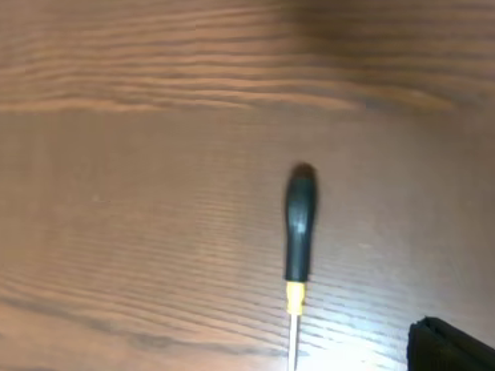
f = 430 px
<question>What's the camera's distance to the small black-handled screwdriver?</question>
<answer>about 30.7 cm</answer>
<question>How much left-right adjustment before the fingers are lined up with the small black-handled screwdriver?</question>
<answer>7.2 cm to the right</answer>
